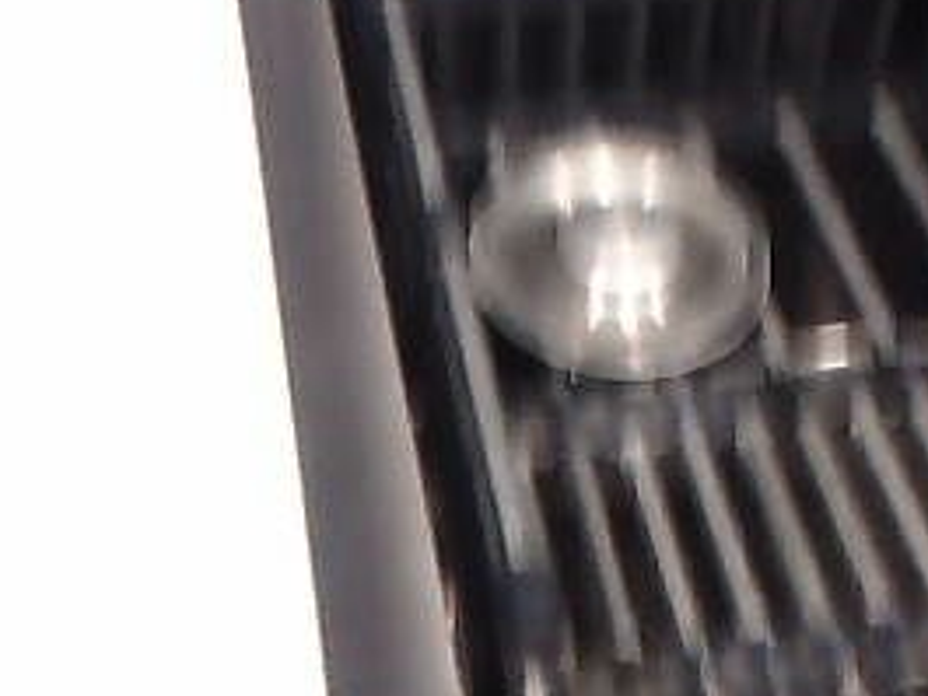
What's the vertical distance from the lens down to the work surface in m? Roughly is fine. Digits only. 0.26
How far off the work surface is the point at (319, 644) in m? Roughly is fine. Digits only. 0.00
